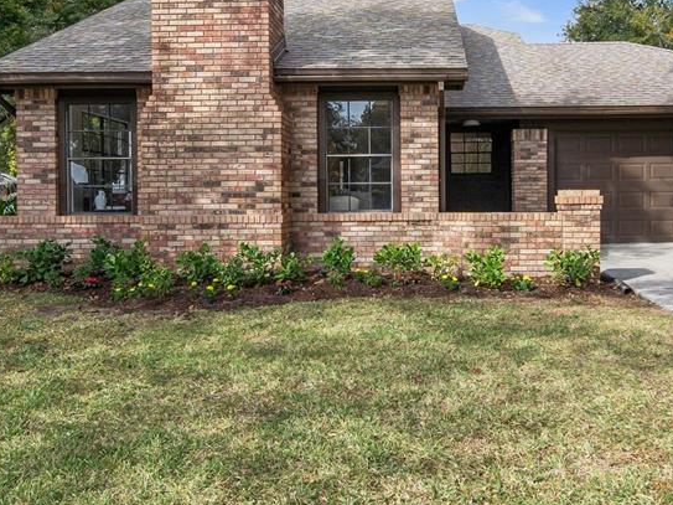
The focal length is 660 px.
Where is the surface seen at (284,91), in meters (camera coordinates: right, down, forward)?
(-0.72, -2.29, 9.40)

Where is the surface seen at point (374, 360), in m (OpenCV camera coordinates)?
(0.31, 0.81, 5.13)

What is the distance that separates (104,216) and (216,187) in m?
1.67

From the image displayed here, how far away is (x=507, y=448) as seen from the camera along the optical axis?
3.43 m

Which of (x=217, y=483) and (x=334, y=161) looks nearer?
(x=217, y=483)

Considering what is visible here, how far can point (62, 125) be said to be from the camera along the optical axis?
10.2 metres

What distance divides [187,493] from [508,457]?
5.00ft

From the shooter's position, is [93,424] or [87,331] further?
[87,331]

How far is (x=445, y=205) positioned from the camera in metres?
12.5

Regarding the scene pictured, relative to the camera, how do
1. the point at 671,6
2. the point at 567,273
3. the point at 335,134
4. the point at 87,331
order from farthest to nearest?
1. the point at 671,6
2. the point at 335,134
3. the point at 567,273
4. the point at 87,331

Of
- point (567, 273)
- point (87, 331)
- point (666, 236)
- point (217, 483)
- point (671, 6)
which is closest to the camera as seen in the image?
point (217, 483)

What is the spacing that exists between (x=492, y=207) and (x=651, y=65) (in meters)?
4.84

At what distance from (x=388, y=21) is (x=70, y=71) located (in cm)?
488

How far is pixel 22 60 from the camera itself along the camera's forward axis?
10.2 meters

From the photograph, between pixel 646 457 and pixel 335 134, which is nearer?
pixel 646 457

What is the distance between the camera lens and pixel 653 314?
6.48 metres

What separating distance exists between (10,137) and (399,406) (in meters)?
30.3

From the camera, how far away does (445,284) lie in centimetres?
799

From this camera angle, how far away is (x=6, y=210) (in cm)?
1133

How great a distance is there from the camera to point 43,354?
18.8 ft

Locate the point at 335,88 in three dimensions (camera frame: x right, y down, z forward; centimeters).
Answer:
(0, -235, 943)

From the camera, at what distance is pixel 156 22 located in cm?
856

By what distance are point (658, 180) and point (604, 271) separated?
13.9ft
